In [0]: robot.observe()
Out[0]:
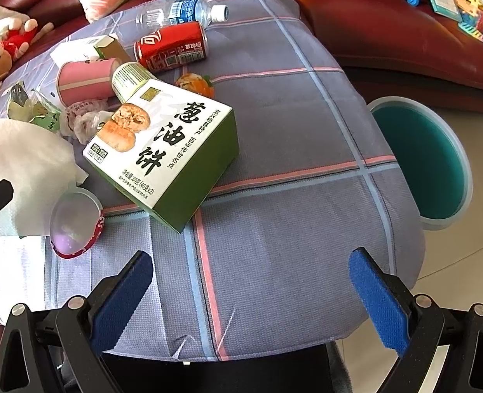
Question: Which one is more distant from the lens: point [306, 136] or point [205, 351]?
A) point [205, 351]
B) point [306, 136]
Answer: B

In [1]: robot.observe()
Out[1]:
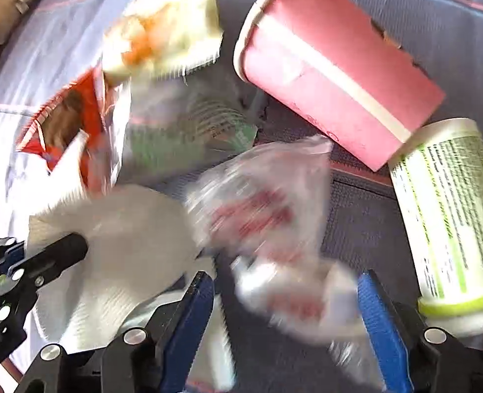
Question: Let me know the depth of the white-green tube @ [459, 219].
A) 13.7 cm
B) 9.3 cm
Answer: B

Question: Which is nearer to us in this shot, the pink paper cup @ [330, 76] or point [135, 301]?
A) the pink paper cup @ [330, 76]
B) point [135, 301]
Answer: A

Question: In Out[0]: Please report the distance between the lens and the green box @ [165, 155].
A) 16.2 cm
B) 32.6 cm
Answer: A

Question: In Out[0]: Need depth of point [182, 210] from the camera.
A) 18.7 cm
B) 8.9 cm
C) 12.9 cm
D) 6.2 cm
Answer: A

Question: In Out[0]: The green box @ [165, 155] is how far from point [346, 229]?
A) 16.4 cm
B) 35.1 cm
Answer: A

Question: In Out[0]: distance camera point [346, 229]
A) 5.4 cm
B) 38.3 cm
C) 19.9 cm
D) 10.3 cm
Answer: C

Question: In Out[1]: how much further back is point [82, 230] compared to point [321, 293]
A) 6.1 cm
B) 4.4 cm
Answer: B

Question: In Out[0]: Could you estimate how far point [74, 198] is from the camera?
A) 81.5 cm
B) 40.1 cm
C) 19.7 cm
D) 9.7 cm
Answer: C

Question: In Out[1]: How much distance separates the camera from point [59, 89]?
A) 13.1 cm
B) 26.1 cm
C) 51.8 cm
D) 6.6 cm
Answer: B

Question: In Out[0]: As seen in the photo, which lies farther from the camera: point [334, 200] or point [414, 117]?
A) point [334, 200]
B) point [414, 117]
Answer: B

